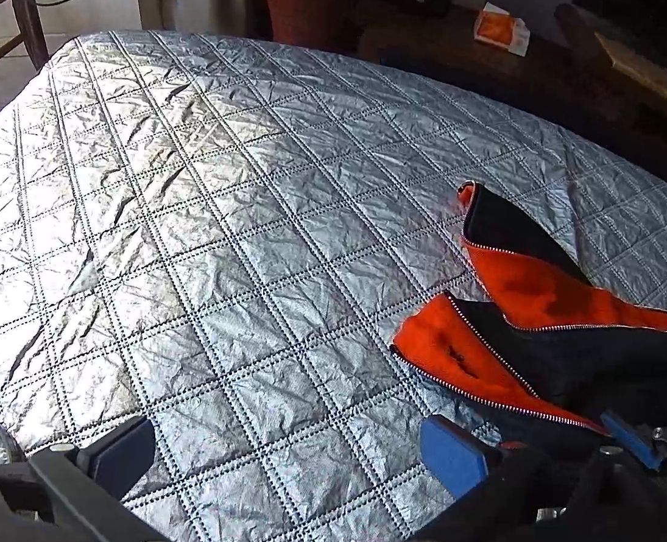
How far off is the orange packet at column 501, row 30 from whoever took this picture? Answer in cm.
approx. 91.2 cm
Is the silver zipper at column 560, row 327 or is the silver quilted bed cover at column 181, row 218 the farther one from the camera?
the silver quilted bed cover
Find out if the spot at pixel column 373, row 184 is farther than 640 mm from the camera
no
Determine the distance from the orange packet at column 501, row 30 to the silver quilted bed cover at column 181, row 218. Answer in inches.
approx. 37.0 in
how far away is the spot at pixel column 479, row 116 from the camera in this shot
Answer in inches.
approx. 18.9 in
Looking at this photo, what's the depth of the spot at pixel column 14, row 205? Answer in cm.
approx. 33.0 cm
